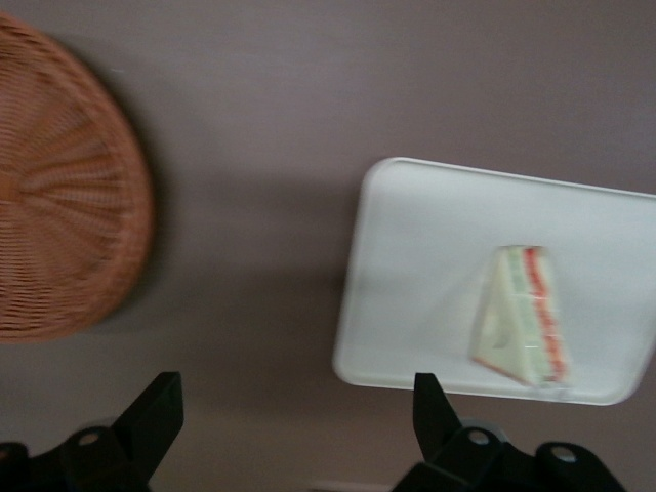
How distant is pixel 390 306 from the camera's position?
1.462ft

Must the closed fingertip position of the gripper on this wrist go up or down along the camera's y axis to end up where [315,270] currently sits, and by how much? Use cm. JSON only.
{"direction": "up", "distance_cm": 3.2}

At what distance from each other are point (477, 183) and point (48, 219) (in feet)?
1.402

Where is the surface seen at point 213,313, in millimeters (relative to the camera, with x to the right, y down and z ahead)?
(-129, 68, 439)

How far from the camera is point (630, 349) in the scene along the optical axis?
479 millimetres

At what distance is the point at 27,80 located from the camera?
0.346 metres

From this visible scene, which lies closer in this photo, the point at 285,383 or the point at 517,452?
the point at 517,452

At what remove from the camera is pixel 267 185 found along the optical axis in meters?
0.398

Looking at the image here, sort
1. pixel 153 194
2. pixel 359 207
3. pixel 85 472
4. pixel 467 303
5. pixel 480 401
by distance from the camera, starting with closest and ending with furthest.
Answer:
pixel 85 472
pixel 153 194
pixel 359 207
pixel 467 303
pixel 480 401

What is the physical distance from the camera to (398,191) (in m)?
0.405

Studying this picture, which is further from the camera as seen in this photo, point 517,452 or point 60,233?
point 60,233

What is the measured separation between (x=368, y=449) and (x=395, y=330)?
17.5cm

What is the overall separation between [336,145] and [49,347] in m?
0.386

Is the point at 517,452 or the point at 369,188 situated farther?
the point at 369,188

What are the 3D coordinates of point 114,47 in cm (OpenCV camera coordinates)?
(-19.2, -18.1, 35.0)

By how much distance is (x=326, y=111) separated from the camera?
379 millimetres

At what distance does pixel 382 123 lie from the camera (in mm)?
386

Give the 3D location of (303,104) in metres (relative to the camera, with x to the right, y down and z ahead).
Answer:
(-0.025, -0.140, 0.376)

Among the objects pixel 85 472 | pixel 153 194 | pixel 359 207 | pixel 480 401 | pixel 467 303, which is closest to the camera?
pixel 85 472

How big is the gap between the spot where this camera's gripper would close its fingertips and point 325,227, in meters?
0.264

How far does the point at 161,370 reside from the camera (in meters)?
0.457

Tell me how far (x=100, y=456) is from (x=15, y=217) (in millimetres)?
387

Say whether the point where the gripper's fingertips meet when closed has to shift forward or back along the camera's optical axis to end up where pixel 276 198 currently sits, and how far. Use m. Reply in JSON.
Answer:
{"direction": "forward", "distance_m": 0.240}

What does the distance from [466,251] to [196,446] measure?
15.88 inches

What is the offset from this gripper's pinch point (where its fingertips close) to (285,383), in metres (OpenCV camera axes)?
(-0.042, 0.105, 0.309)

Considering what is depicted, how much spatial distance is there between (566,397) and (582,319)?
0.358 feet

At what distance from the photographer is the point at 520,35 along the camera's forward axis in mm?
368
